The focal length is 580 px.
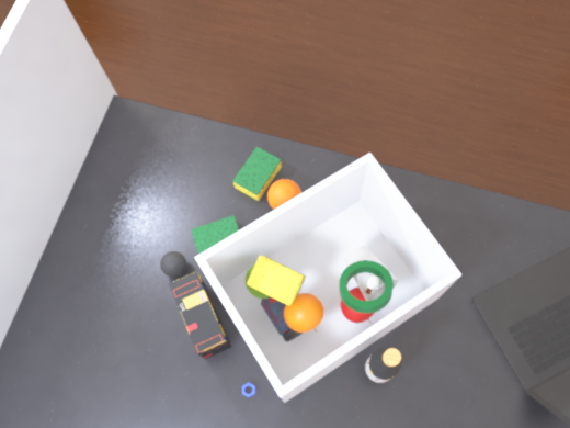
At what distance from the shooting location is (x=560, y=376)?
1187 mm

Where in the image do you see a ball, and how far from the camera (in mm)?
(173,263), 1273 mm

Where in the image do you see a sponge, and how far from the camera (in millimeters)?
(214, 233), 1310 millimeters

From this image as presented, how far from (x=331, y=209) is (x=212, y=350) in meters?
0.394

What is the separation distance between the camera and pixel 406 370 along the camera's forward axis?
4.032ft

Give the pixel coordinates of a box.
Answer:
(200,315)

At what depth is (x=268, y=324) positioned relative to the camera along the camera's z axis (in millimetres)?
1272

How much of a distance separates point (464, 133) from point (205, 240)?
133.7 cm

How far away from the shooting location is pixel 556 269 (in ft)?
4.198

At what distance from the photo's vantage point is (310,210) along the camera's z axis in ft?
3.985

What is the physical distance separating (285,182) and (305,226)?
11.0cm

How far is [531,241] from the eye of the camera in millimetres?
1316

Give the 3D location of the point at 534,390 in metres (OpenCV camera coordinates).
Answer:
(0.519, 0.367, 1.183)

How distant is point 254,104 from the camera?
7.610ft

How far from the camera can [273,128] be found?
228.0 cm

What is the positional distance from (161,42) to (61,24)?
1277 mm

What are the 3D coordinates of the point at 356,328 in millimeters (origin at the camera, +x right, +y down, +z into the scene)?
(156, 249, 1261)
